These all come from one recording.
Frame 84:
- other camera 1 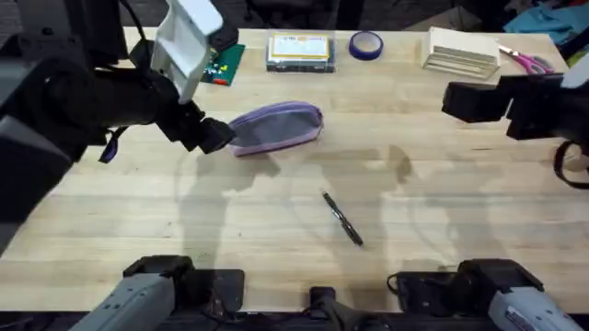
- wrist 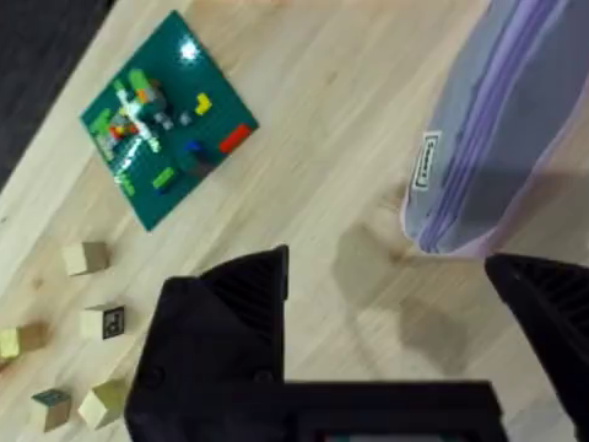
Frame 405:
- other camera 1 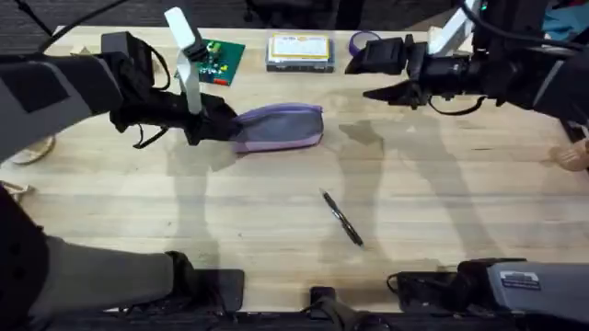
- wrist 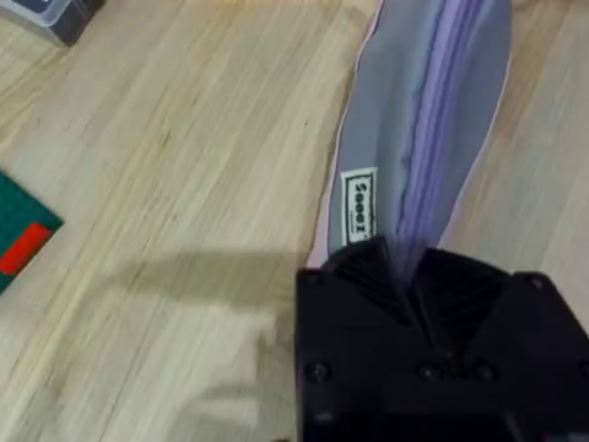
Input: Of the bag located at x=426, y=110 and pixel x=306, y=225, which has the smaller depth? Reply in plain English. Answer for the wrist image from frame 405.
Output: The bag located at x=426, y=110, I think.
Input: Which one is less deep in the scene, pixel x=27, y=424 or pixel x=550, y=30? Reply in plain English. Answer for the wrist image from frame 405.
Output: I'd say pixel x=27, y=424.
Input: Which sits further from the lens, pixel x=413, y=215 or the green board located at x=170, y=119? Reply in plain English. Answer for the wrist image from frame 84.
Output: The green board located at x=170, y=119.
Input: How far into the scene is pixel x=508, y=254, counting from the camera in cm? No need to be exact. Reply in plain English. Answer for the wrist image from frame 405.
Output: 27 cm, roughly.
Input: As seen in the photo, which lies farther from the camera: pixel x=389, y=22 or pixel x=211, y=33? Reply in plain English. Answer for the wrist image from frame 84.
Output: I think pixel x=211, y=33.
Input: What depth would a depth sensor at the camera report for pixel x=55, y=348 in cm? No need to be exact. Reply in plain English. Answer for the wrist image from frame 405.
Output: The camera is 25 cm from pixel x=55, y=348.
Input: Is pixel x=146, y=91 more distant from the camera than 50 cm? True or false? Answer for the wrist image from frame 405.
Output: False
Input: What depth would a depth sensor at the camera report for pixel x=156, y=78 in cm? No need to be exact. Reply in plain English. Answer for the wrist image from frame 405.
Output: Close to 29 cm.
